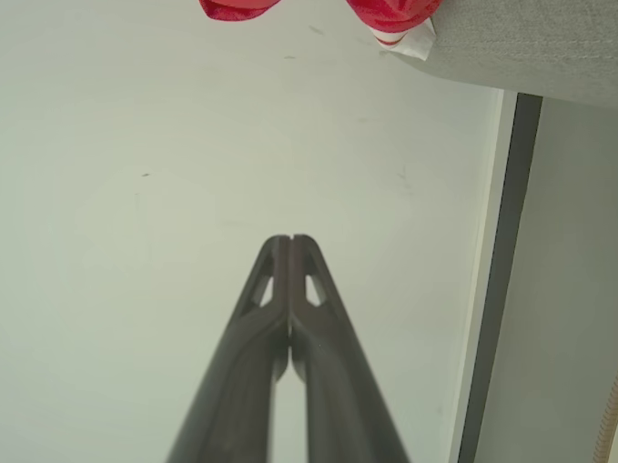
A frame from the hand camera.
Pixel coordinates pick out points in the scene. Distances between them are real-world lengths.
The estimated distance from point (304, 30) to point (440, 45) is 31 cm.
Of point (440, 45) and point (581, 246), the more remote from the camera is point (581, 246).
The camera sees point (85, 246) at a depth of 66 cm.
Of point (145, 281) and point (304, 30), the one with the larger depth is point (145, 281).
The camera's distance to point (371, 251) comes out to 73 cm.
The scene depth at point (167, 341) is 75 cm.
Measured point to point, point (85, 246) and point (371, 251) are 44 cm apart.
